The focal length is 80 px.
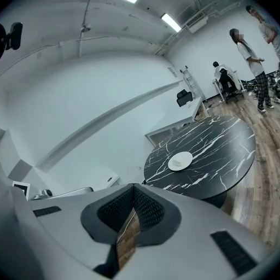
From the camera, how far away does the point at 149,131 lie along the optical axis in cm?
164.0

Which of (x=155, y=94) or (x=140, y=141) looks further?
(x=155, y=94)

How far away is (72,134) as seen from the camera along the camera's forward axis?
98.3cm

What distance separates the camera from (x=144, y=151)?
1622mm

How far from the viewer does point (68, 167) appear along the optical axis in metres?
0.937

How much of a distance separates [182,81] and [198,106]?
3.373 metres

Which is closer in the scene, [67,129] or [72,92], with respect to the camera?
[67,129]

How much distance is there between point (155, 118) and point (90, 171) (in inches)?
68.78

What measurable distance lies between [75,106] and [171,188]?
154.3 centimetres

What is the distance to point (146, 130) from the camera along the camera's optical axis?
5.747 feet

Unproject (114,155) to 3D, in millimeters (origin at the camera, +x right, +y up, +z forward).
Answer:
(-430, -260, 1320)

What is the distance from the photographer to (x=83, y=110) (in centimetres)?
109.3

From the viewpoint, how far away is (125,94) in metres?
1.535

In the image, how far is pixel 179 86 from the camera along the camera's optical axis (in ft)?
9.802

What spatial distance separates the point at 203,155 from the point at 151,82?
7.704 feet

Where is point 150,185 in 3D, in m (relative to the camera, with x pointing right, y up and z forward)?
(0.065, -0.265, 0.450)

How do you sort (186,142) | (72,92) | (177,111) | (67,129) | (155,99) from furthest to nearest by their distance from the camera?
(155,99) > (177,111) > (72,92) > (67,129) > (186,142)

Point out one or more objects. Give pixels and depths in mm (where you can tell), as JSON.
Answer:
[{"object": "plate", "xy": [180, 161], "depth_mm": 456}, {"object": "table", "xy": [222, 147]}]
